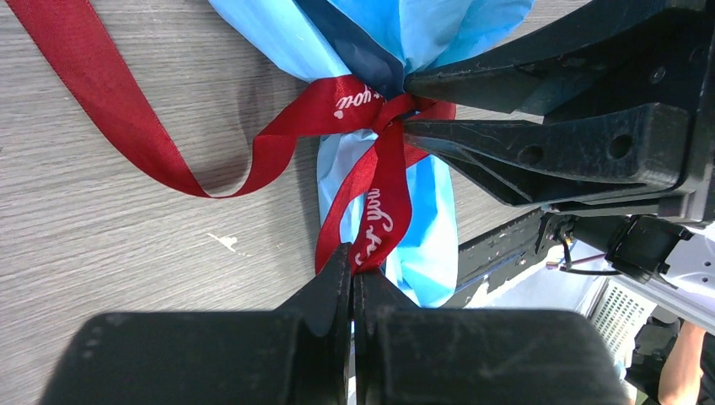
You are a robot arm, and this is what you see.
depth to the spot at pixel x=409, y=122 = 18.1 cm.
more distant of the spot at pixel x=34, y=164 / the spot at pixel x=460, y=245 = The spot at pixel x=460, y=245.
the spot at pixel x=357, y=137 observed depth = 19.2 cm.
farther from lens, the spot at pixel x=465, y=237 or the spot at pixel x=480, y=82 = The spot at pixel x=465, y=237.
